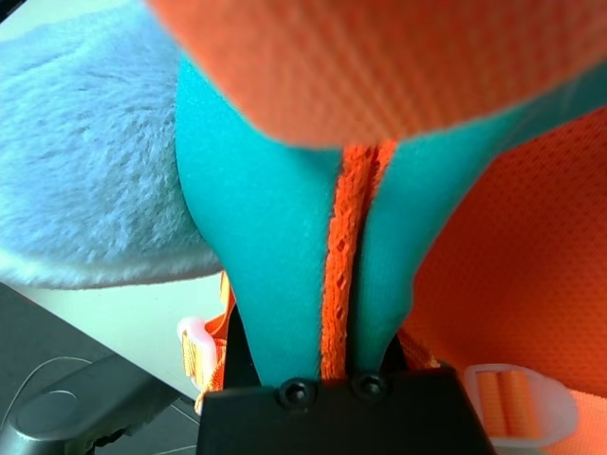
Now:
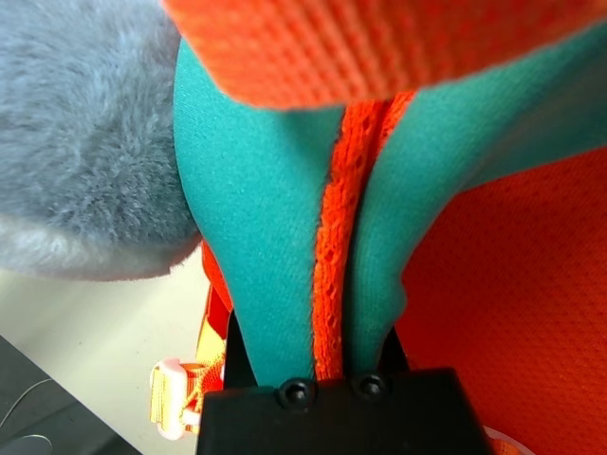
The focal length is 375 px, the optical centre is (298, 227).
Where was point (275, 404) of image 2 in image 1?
on the gripper
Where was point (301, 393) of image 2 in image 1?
on the gripper
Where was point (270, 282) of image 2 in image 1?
moved
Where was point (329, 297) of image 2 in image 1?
moved
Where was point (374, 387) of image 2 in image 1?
on the gripper
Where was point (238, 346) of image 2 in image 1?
on the gripper
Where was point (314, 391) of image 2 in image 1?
on the gripper
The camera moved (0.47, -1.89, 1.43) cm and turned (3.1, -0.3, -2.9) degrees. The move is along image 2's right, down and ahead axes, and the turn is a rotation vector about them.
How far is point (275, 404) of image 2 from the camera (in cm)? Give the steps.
Same point in image 1: it moves with the camera, so can't triangulate
Estimated depth ≈ 6.6 cm
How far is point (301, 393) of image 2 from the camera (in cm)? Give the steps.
Same point in image 1: it moves with the camera, so can't triangulate
Estimated depth ≈ 6.7 cm
